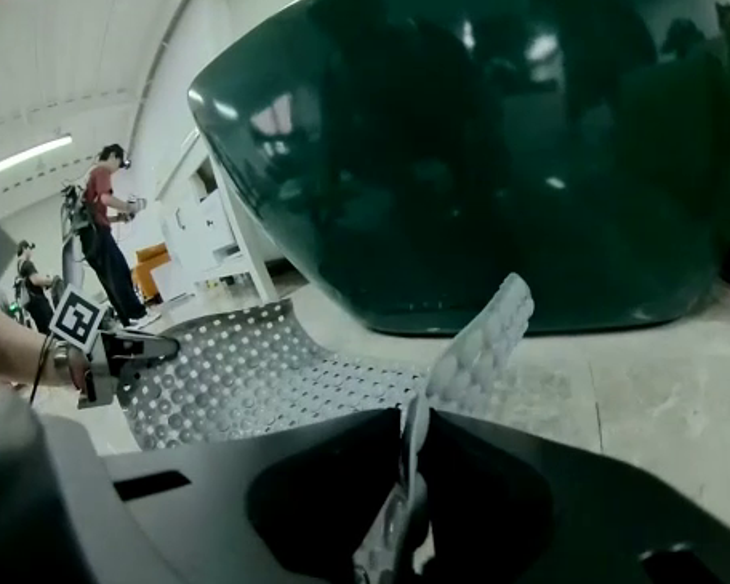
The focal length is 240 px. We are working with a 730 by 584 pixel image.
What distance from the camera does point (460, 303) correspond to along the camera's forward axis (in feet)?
1.139

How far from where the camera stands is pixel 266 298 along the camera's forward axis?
3.275ft

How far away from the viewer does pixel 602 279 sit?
21.4cm

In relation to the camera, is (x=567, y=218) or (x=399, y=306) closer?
(x=567, y=218)

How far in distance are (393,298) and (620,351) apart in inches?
14.39

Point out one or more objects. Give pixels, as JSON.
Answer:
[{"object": "person", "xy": [108, 232]}]

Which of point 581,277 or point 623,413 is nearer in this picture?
point 623,413

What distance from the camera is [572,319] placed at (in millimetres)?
269

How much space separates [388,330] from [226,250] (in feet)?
3.041

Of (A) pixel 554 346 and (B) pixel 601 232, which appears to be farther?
(A) pixel 554 346

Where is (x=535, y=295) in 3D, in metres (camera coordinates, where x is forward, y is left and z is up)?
(0.277, -0.231, -0.005)

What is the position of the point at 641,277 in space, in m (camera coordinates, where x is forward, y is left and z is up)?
(0.182, -0.339, 0.019)

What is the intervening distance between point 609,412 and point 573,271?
0.581 ft

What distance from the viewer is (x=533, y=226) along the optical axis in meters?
0.227

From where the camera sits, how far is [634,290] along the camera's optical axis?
19.5cm

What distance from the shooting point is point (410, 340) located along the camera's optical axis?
438 millimetres

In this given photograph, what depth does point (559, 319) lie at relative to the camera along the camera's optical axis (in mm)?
279

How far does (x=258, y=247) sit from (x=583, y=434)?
3.558ft
